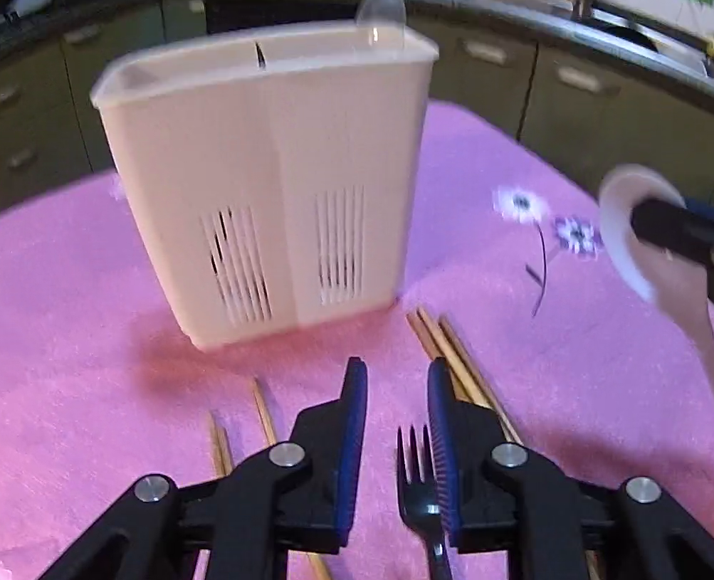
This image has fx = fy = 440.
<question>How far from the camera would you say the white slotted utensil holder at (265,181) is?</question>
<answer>The depth is 7.0 inches.</answer>
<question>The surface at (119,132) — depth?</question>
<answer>Maybe 5.5 inches.</answer>
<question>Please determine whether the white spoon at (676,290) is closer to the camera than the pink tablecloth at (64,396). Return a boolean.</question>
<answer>True</answer>
